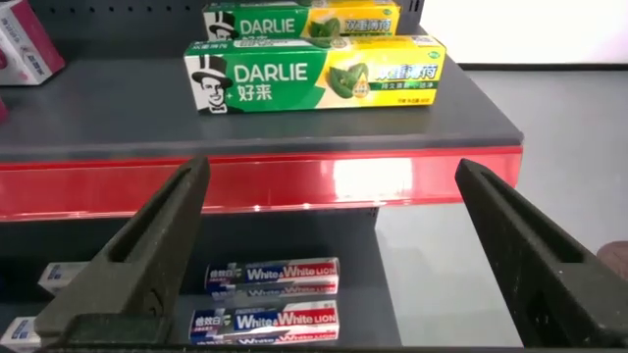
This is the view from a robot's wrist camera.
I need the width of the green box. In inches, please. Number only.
1.9
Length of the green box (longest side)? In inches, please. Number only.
7.4
